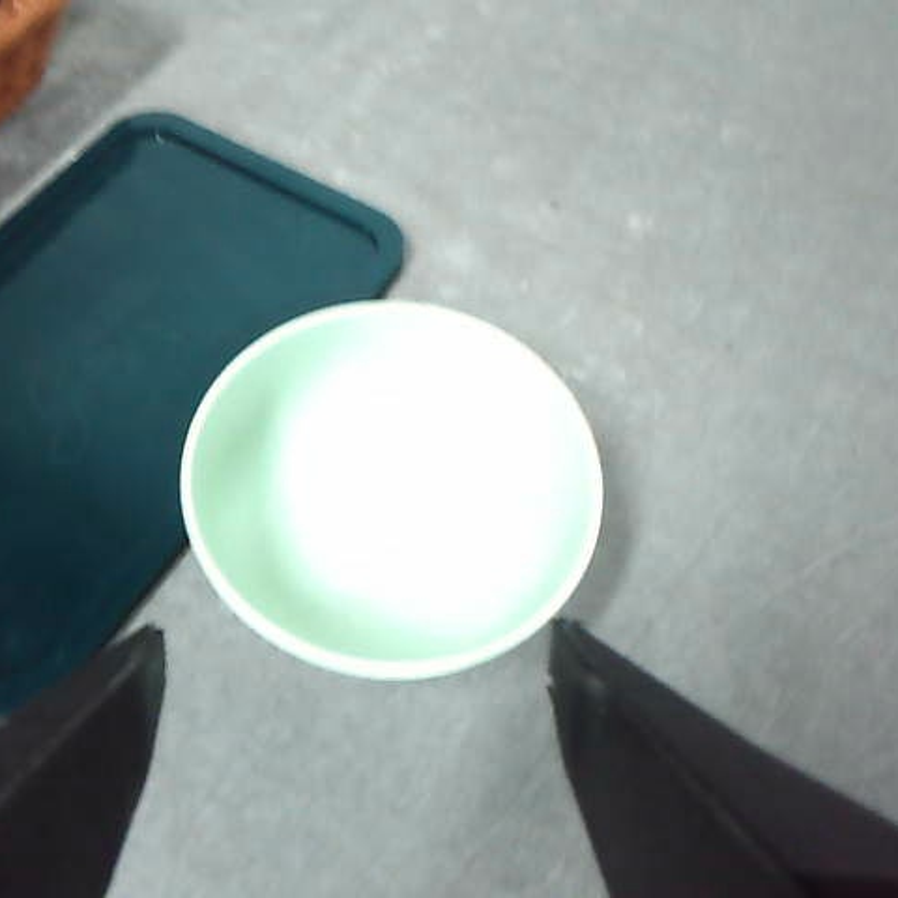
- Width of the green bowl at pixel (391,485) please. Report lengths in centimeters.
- It's about 13.8 centimeters across.
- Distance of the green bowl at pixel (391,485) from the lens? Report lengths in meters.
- The camera is 0.336 meters from the green bowl at pixel (391,485).
